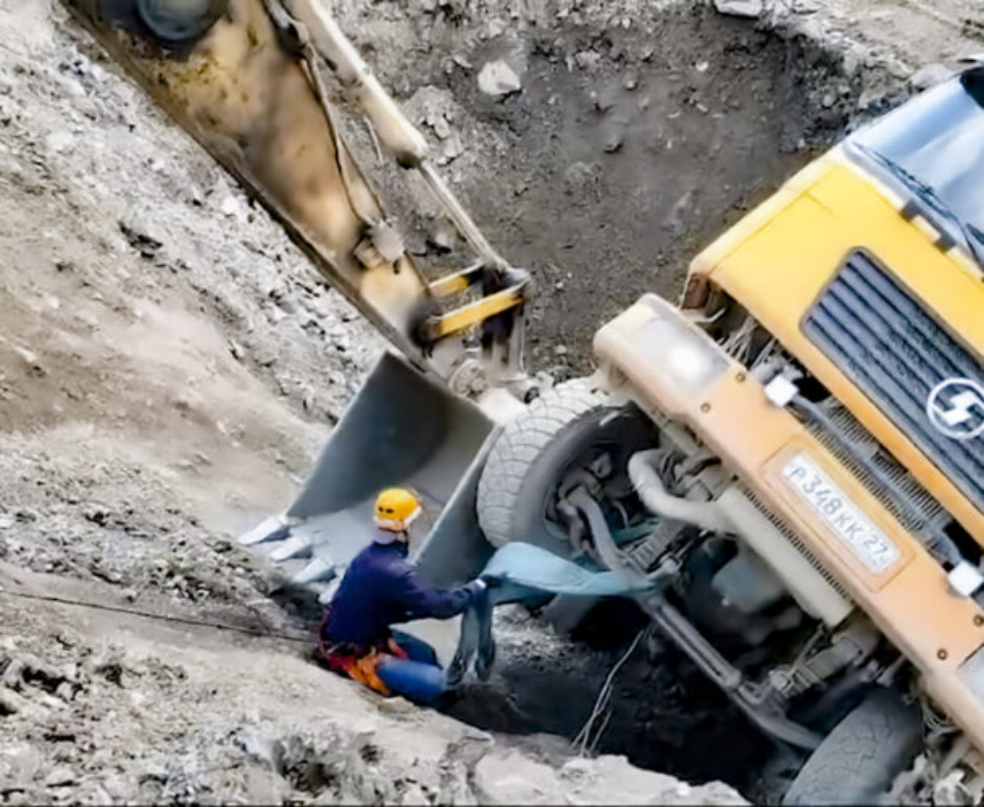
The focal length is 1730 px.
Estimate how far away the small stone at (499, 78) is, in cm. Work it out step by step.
Edge pixels: (476, 79), (520, 79)
True size ≈ 30.7 cm
Size in the image = 520 - 476 = 44 px
Depth = focal length * true size / size in the image = 1730 * 30.7 / 44 = 1207.1 cm
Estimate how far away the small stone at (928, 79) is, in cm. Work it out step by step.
Edge pixels: (911, 88), (951, 68)
True size ≈ 27.9 cm
Size in the image = sqrt((951 - 911)^2 + (88 - 68)^2) = 45 px
Depth = focal length * true size / size in the image = 1730 * 27.9 / 45 = 1072.6 cm
